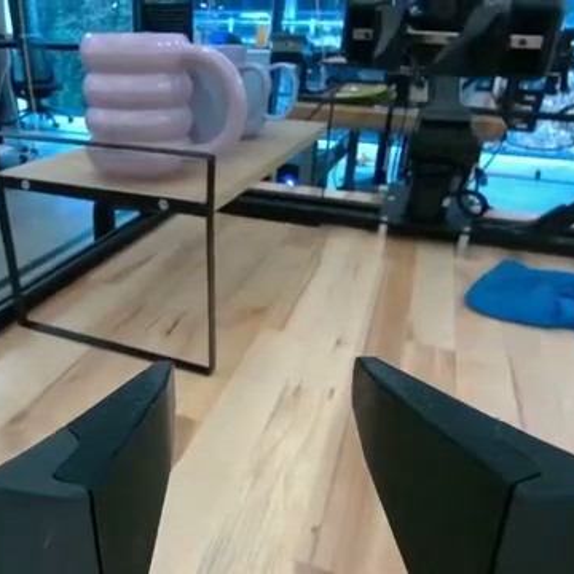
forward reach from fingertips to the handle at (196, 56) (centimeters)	32.6
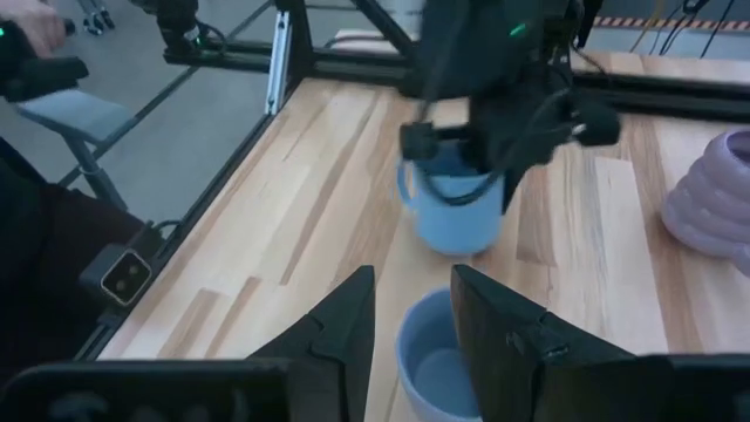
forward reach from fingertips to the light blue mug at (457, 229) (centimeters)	23.1
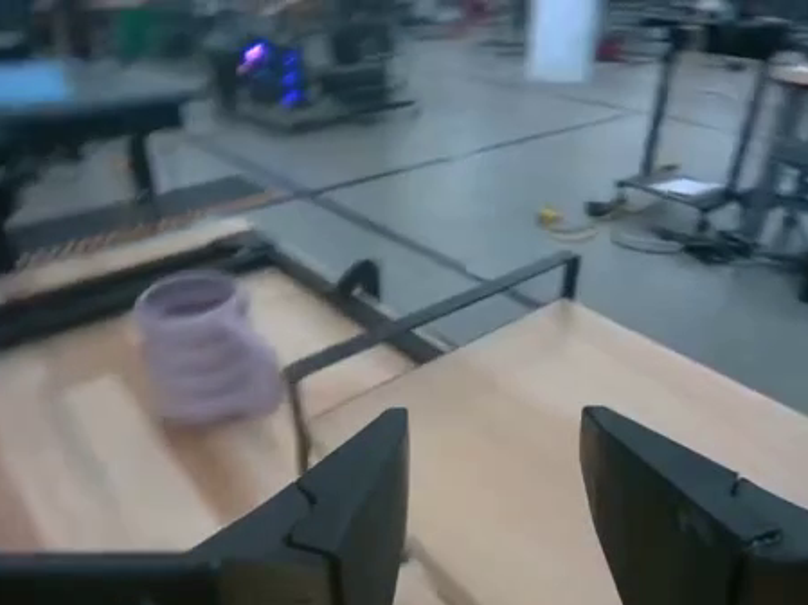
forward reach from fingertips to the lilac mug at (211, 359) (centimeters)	31.9
